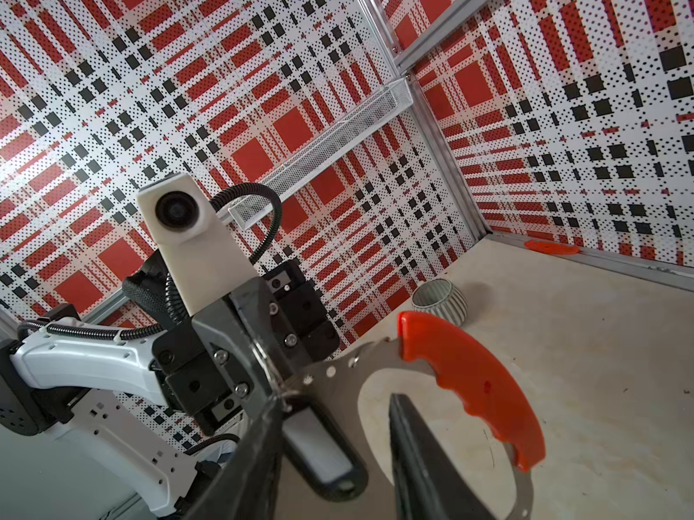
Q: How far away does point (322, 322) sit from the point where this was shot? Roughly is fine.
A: roughly 20cm
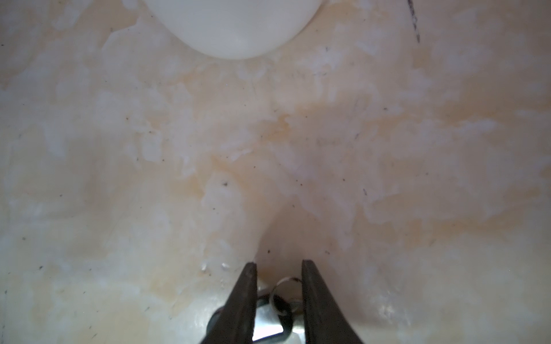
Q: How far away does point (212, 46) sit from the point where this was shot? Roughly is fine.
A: roughly 9cm
